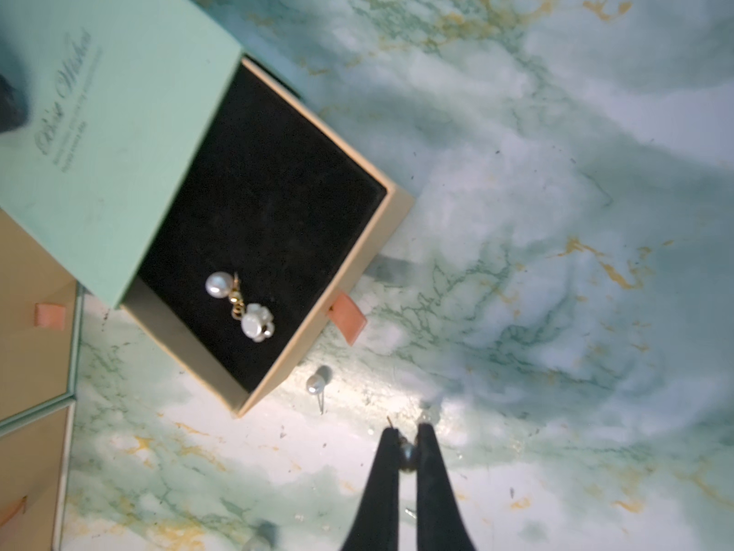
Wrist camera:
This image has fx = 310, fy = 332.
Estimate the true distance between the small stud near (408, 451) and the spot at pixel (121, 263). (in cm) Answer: 10.7 centimeters.
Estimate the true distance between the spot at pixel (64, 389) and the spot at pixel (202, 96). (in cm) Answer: 16.2 centimeters.
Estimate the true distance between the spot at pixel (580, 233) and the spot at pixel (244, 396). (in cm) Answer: 12.7 centimeters.
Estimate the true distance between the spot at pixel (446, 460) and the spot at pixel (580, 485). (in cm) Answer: 5.0 centimeters.
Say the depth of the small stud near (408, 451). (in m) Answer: 0.090 meters.
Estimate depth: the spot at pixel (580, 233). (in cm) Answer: 10.0 centimeters.
